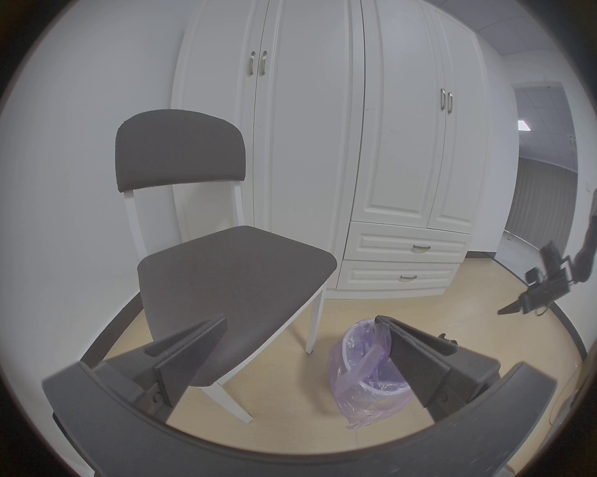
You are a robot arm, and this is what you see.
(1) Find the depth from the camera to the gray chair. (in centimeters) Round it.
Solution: 28
